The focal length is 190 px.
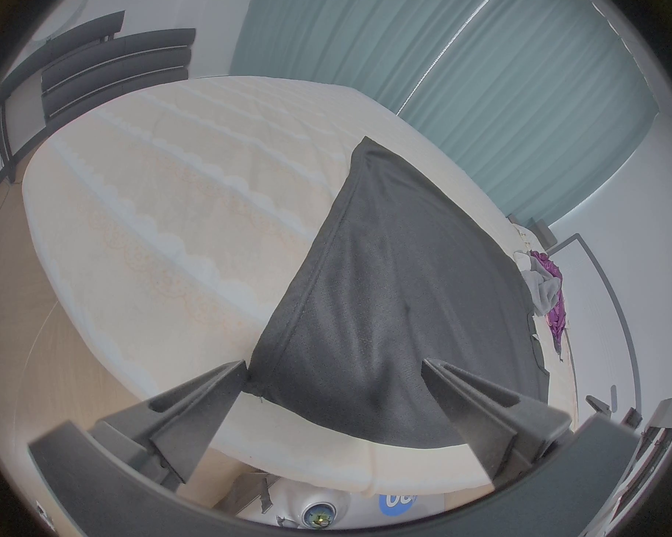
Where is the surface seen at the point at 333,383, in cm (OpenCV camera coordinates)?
(-0.2, 7.0, 10.5)

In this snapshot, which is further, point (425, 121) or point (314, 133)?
point (425, 121)

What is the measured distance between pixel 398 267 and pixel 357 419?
13.7 centimetres

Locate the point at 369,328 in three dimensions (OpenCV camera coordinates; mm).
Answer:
(25, 44, 134)

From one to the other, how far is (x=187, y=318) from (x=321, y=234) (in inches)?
4.62

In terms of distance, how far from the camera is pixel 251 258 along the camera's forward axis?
12.7 cm

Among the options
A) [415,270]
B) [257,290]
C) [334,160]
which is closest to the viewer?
[257,290]

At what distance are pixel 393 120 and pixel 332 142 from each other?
74.6 cm

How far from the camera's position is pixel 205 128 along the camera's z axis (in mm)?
172

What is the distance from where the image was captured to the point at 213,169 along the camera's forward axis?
0.146m

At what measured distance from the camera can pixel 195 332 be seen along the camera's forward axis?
0.297ft

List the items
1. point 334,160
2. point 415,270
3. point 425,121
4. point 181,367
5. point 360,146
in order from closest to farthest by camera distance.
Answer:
point 181,367
point 415,270
point 334,160
point 360,146
point 425,121

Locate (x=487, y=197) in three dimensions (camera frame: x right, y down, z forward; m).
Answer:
(1.031, -0.486, 1.040)

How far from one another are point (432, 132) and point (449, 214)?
1292 mm

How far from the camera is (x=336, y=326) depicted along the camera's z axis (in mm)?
124

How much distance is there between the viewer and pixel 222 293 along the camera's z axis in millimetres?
107

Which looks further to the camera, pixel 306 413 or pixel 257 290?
pixel 257 290

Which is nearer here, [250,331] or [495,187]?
[250,331]

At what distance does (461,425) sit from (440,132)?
167.3cm

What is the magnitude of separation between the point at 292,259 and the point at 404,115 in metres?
1.591

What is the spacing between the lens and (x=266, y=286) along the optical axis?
123 millimetres

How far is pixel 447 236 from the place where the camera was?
11.32 inches

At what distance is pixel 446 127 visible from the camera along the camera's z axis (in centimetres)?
108.0
